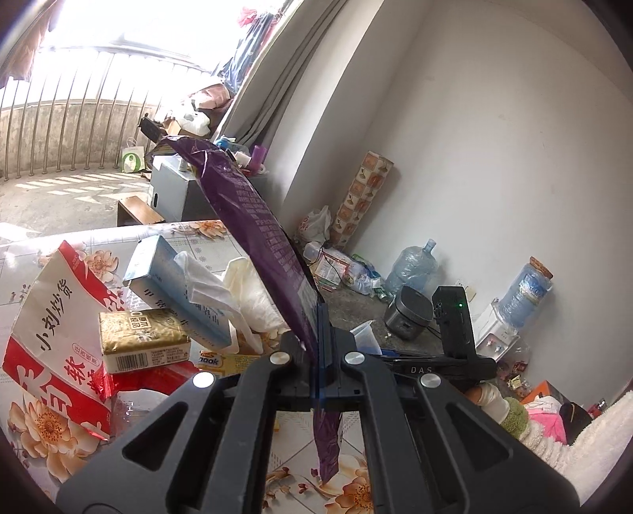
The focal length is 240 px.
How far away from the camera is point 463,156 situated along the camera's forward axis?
1361 millimetres

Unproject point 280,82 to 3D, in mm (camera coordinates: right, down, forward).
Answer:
(-236, -1047, 1232)

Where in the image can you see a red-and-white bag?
[52,336]

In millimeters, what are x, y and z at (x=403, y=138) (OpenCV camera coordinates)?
(623, -819, 1564)

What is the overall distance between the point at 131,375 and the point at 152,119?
6.272 feet

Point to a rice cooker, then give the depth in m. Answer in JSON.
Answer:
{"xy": [408, 320], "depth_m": 1.196}

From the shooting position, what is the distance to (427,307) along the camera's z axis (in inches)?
50.71

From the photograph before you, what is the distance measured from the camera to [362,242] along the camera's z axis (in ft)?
6.164

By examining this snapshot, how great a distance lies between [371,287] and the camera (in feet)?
4.923

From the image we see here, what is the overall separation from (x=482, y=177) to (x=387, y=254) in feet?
3.000

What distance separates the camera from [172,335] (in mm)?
153

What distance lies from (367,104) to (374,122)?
223 millimetres

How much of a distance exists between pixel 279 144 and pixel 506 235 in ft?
5.338

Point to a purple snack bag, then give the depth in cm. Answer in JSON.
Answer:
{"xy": [253, 222], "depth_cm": 8.3}

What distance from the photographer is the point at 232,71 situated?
1.425m

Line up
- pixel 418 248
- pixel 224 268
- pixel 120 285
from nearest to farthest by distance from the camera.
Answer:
pixel 120 285 < pixel 224 268 < pixel 418 248

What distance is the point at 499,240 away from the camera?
132.3 cm

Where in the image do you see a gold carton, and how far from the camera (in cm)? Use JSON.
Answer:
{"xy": [143, 336], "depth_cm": 13.6}

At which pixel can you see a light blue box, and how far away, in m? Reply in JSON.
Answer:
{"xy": [174, 289], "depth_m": 0.199}

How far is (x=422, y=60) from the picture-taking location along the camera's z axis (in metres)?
1.332

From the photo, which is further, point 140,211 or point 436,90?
point 436,90

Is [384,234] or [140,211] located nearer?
[140,211]
